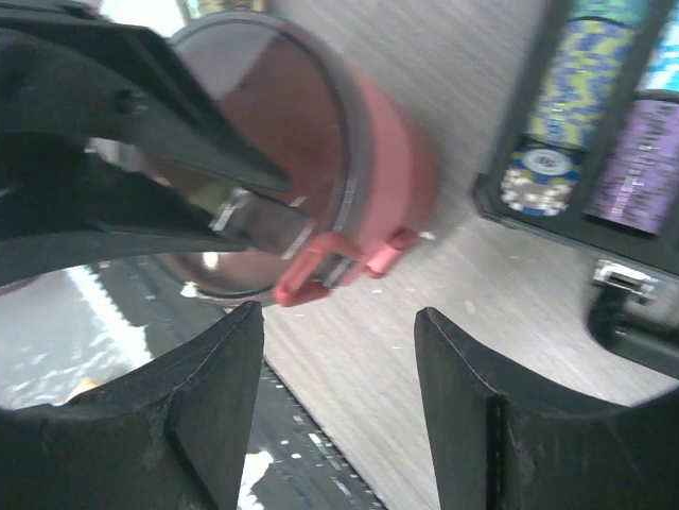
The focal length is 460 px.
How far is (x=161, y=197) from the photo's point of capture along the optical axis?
0.19 meters

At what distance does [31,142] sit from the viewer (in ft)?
0.49

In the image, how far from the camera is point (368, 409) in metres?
0.40

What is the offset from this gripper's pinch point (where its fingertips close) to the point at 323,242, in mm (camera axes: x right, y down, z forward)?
(-6, -25, 39)

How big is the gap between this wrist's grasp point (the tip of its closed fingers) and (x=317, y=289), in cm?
5.6

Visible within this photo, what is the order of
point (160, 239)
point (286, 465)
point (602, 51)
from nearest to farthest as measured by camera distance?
point (160, 239) → point (602, 51) → point (286, 465)

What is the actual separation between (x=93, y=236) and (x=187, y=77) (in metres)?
0.07

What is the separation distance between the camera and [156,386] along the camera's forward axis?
0.08m

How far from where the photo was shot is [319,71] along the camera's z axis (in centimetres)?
20.1

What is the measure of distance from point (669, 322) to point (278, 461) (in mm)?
346

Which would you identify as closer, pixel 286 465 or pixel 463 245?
pixel 463 245

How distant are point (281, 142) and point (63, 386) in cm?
50.4

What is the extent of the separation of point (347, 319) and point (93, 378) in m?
0.33

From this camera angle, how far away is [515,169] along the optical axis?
288 millimetres

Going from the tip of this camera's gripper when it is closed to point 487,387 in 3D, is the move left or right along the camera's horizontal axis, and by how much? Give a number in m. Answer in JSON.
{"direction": "right", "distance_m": 0.027}

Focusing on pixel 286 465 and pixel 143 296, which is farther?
pixel 143 296

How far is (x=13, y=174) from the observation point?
148 mm

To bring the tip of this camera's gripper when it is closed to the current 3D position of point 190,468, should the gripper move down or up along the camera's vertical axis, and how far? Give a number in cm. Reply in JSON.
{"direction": "down", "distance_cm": 1.8}

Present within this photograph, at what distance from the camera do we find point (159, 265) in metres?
0.48

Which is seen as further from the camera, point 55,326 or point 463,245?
point 55,326

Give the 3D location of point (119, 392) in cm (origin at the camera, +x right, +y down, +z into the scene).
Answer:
(-3.7, 2.3, 7.8)

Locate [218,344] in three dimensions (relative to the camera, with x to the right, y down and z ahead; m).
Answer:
(-0.027, 0.020, 0.104)

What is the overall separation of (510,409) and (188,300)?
0.44m

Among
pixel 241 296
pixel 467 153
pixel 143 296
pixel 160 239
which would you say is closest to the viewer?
pixel 160 239

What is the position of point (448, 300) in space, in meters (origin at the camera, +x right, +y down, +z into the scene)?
(0.087, 0.036, 0.363)

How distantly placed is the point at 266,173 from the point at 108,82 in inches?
2.70

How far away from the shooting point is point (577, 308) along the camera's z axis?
12.82 inches
